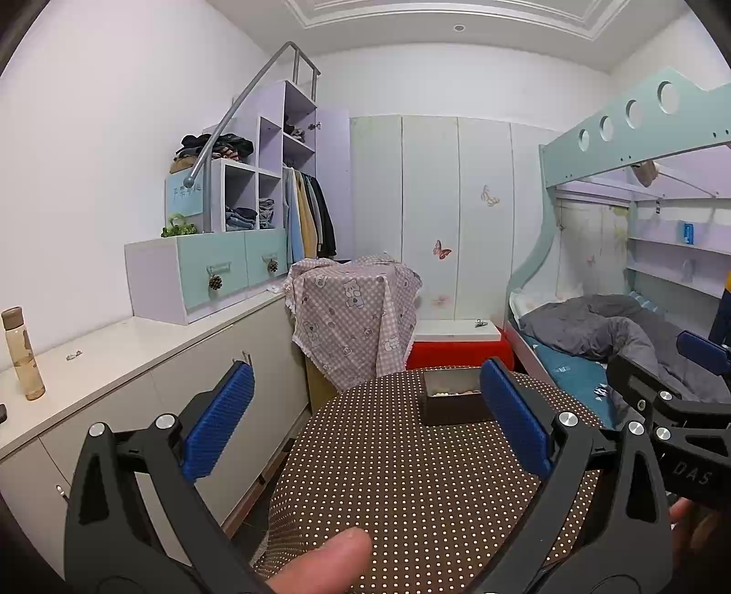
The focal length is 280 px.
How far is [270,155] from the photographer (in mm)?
1375

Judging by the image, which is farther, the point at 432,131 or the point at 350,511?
the point at 432,131

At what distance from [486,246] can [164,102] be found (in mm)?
2114

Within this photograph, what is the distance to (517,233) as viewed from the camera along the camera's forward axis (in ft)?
5.784

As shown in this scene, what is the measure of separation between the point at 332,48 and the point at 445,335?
238.7cm

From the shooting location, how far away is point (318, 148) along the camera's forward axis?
5.961 feet

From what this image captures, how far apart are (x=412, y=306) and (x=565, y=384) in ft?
3.323

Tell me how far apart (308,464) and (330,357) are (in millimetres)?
992

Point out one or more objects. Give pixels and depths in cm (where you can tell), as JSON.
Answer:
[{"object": "box", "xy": [450, 402], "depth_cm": 43.6}, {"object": "bottle", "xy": [23, 357]}, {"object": "white counter", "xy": [114, 352]}]

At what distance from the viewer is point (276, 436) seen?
1134 mm

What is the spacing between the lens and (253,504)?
867mm

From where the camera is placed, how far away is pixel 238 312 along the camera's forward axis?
94.8 centimetres

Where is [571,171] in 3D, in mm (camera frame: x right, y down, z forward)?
(1179, -642, 1222)

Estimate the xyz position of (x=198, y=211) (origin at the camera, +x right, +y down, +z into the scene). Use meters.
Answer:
(-0.669, -0.282, 0.955)

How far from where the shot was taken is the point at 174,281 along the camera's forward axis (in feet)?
2.555

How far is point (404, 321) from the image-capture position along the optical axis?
1.659m

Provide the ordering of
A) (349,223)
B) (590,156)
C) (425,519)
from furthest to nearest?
(349,223) > (590,156) > (425,519)

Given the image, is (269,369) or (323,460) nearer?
(323,460)
